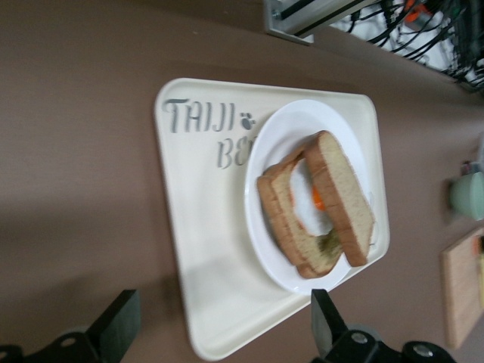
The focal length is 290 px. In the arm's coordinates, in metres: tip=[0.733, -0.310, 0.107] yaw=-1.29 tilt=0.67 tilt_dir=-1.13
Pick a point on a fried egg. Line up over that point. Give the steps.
Fried egg: at (314, 221)
Spot straight below the gripper: (153, 259)
Offset right in the picture: about 0.174 m
Offset up in the picture: about 0.022 m
Picture right, in the arm's axes = (cos(yaw), sin(yaw)) = (cos(-1.29), sin(-1.29)) = (0.277, -0.961)
Picture up, in the arm's axes = (-sin(yaw), cos(yaw)) = (0.961, 0.277)
Move = offset right * picture right + offset up * picture up = 0.174 * (0.277, -0.961) + 0.022 * (0.961, 0.277) = (0.069, -0.161) m
Goal = tip + move = (0.733, -0.310) + (0.069, -0.161) = (0.802, -0.471) m
Distance to move = sqrt(0.069^2 + (-0.161)^2) = 0.175 m
Lined up before the move (within 0.02 m)? 0.175 >= 0.02, so no
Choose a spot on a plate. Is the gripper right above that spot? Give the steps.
Plate: at (291, 125)
Spot straight below the gripper: (153, 259)
Offset right in the picture: about 0.167 m
Offset up in the picture: about 0.135 m
Picture right, in the arm's axes = (cos(yaw), sin(yaw)) = (cos(-1.29), sin(-1.29)) = (0.277, -0.961)
Picture up, in the arm's axes = (-sin(yaw), cos(yaw)) = (0.961, 0.277)
Move = offset right * picture right + offset up * picture up = 0.167 * (0.277, -0.961) + 0.135 * (0.961, 0.277) = (0.176, -0.123) m
Goal = tip + move = (0.733, -0.310) + (0.176, -0.123) = (0.909, -0.433) m
Distance to move = sqrt(0.176^2 + (-0.123)^2) = 0.215 m
Lined up (within 0.02 m)? 0.215 >= 0.02, so no
